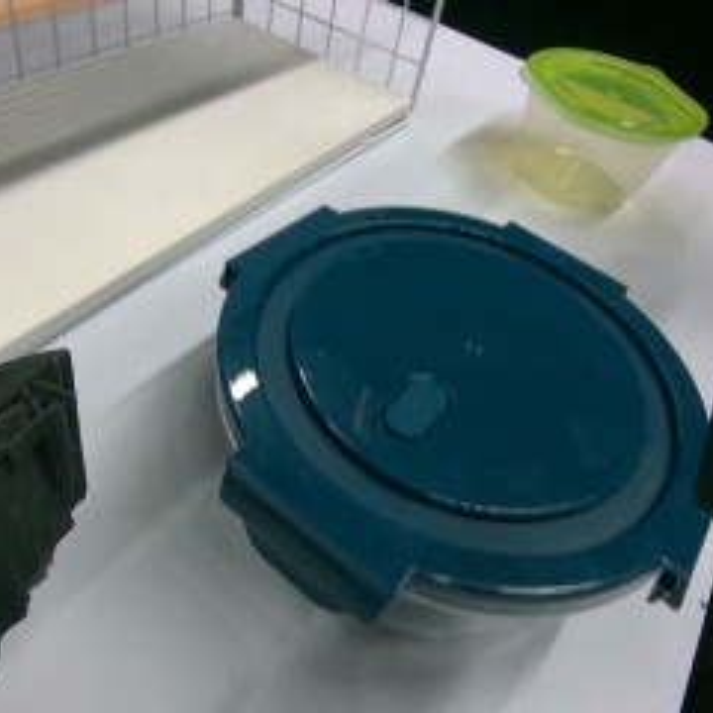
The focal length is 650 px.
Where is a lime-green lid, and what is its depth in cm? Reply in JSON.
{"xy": [610, 93], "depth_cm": 39.7}
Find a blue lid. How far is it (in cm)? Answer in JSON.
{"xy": [467, 414], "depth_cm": 17.9}
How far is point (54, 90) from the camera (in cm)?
35.1
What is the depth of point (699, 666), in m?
0.21
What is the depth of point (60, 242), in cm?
27.2
